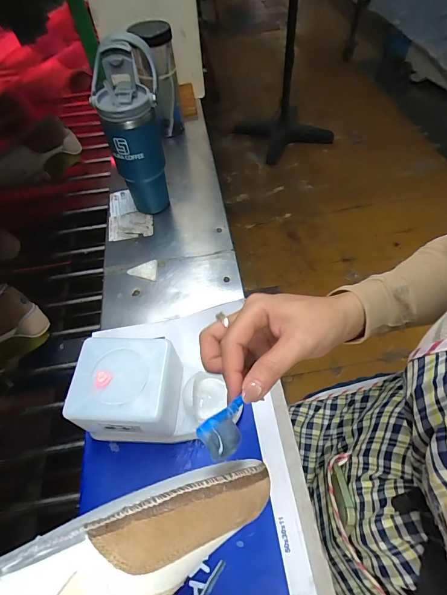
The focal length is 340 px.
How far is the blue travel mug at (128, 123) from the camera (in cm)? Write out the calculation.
Edge pixels: (125, 31), (142, 213)
True span ≈ 31.8 cm
Apparent span = sqrt((142 - 125)^2 + (213 - 31)^2) = 183 px
Depth = focal length * true span / apparent span = 340 * 31.8 / 183 = 59.1 cm
